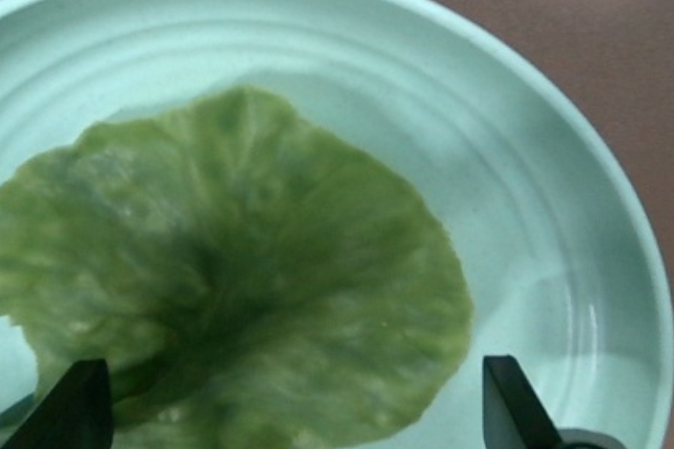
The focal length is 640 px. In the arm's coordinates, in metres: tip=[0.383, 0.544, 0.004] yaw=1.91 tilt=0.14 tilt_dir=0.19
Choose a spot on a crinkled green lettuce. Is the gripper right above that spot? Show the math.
Crinkled green lettuce: at (264, 284)
Where the gripper would land: (298, 366)
Gap right in the image ~ -0.006 m
Gap up in the image ~ 0.027 m
Image right, in the arm's axes = (cos(yaw), sin(yaw)) = (cos(1.91), sin(1.91)) = (-0.333, 0.943)
Image up, in the arm's axes = (-sin(yaw), cos(yaw)) = (-0.943, -0.333)
Move = gap right * image right + gap up * image up = -0.006 * (-0.333, 0.943) + 0.027 * (-0.943, -0.333) = (-0.023, -0.015) m
Goal = tip + move = (0.383, 0.544) + (-0.023, -0.015) = (0.360, 0.529) m
Distance to move = sqrt((-0.023)**2 + (-0.015)**2) = 0.027 m
Lined up (within 0.02 m)? 0.027 >= 0.02, so no
